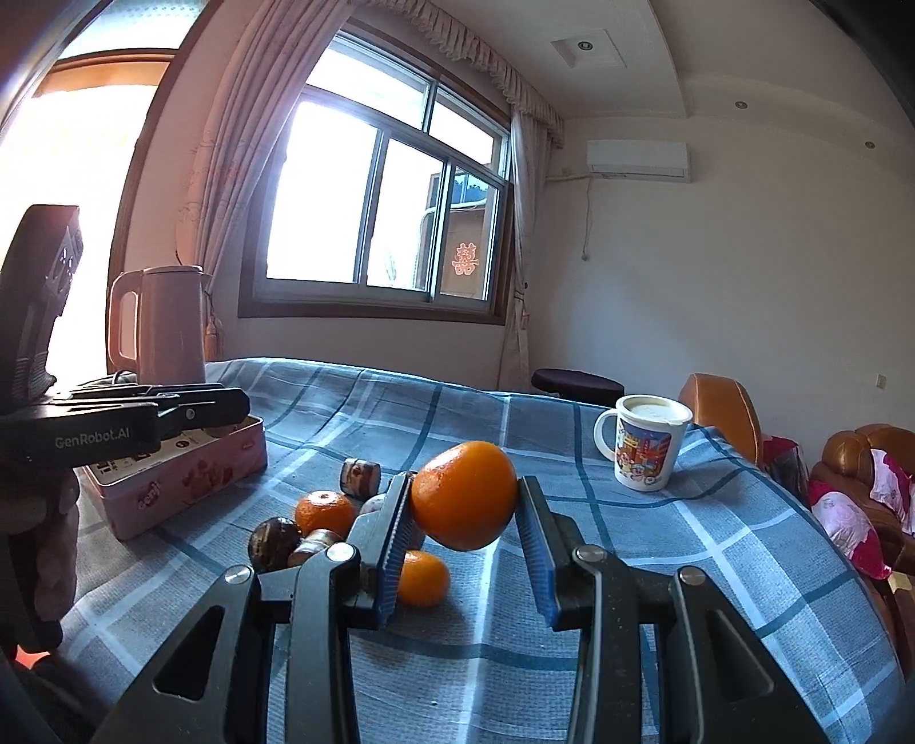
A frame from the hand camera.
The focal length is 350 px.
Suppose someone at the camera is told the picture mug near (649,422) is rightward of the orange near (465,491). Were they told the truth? Yes.
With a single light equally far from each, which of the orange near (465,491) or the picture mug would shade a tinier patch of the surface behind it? The orange.
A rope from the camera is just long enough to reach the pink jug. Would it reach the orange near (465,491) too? Yes.
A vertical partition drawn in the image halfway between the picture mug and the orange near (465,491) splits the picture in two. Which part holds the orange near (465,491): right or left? Left.
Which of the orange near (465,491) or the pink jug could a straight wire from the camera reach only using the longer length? The pink jug.
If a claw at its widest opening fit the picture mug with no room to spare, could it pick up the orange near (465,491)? Yes.
